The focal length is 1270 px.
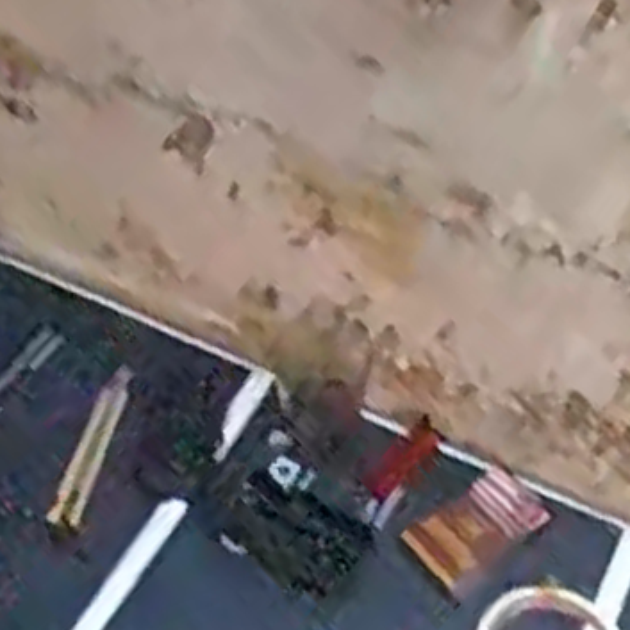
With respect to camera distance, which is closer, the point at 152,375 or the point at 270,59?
the point at 270,59

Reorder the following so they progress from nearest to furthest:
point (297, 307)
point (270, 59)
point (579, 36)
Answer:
point (579, 36) → point (270, 59) → point (297, 307)

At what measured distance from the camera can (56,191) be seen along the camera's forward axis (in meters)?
1.006

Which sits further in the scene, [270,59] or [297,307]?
[297,307]

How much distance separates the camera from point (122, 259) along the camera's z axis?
1.024m

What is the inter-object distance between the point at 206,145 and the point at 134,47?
0.088 metres

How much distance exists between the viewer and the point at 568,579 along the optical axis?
2.861ft

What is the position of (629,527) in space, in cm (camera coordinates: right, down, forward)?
(21.9, 14.8, 90.0)

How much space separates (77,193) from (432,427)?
13.04 inches

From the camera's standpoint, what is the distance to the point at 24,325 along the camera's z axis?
1005mm

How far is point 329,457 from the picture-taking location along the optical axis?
94.4cm

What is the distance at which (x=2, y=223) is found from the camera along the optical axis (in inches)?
42.17

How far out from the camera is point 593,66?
2.323 ft

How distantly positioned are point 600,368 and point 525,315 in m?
0.064

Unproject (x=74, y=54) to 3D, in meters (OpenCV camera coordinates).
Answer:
(-0.174, -0.188, 0.907)

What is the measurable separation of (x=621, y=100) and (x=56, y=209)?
485 mm

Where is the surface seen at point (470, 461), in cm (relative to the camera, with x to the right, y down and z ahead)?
(11.2, 10.6, 92.6)

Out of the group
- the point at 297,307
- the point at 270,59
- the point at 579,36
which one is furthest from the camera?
the point at 297,307

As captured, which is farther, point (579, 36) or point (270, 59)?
point (270, 59)

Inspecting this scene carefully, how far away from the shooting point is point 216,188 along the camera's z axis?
0.931 metres

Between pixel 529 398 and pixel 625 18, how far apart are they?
32.0cm

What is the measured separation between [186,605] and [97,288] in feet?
1.024

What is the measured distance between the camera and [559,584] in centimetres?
86.7
